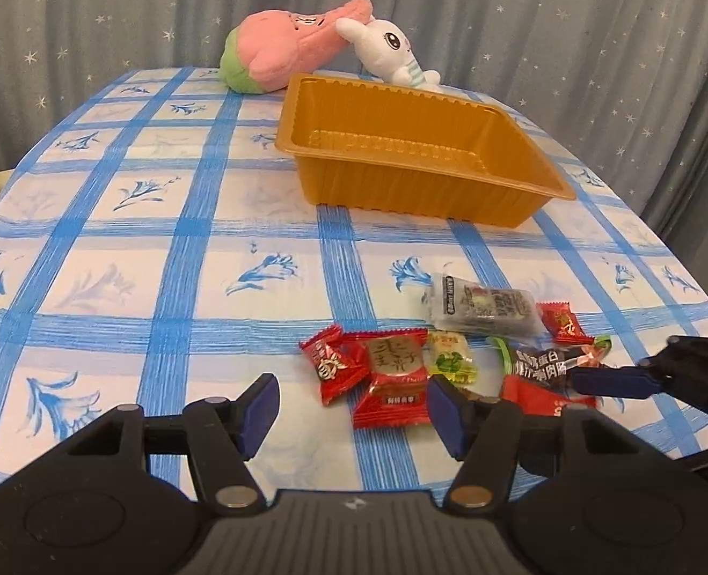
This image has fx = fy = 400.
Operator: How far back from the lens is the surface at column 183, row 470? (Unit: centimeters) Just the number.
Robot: 16.3
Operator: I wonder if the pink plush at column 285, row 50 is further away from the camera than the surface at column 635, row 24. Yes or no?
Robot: no
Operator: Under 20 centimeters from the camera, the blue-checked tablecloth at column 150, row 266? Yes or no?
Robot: no
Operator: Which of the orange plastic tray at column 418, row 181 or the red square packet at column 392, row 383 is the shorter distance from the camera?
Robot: red square packet
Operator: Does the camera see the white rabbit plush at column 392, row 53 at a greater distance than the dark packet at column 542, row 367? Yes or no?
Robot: yes
